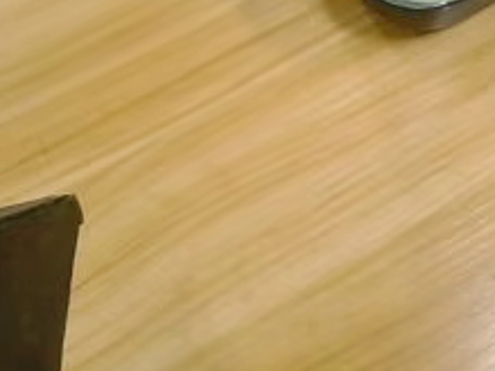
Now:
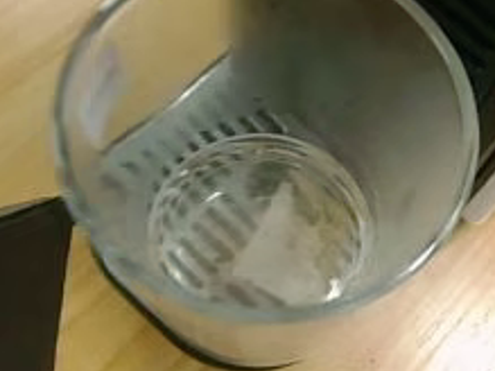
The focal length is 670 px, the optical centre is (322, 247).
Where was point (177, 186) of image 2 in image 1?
out of view
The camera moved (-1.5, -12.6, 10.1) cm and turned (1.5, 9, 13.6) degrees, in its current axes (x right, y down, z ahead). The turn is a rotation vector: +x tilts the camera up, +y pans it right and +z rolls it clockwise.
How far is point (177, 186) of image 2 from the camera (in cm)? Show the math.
Same point in image 1: out of view, so can't triangulate
Estimated depth ~ 19.1 cm
